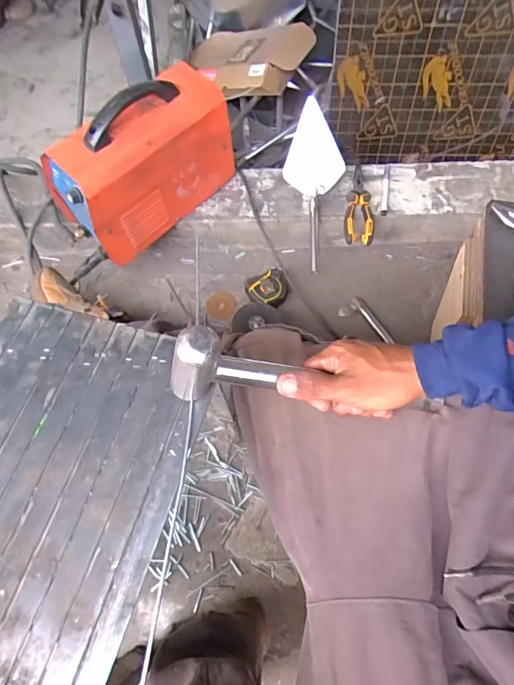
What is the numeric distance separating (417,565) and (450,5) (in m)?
0.923

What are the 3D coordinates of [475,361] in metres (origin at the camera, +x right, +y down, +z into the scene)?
(0.173, 0.015, 0.343)

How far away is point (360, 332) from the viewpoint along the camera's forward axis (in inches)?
34.68

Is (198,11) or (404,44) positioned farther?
(198,11)

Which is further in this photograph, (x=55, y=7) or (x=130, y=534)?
(x=55, y=7)

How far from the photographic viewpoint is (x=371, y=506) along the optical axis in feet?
1.241

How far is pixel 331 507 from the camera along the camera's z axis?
0.385 metres

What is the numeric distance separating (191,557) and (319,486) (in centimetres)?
42.3

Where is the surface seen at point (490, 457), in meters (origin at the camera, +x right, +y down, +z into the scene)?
(0.194, 0.096, 0.359)

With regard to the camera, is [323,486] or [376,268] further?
[376,268]

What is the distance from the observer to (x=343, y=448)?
417mm

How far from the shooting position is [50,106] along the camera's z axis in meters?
1.613

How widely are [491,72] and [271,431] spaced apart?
0.883m

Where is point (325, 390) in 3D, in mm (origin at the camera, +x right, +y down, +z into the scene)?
(60, 42, 378)

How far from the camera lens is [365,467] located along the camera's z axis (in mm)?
402

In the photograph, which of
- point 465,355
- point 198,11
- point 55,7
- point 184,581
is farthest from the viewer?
point 55,7

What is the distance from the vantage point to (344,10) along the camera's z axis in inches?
30.57

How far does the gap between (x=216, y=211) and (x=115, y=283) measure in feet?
0.896

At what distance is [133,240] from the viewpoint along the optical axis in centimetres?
82.2

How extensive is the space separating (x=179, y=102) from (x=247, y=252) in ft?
1.088

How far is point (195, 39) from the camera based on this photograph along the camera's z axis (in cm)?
144.9

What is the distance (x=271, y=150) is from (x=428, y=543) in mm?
1113

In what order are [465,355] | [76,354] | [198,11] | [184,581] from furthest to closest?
[198,11] > [184,581] > [76,354] > [465,355]
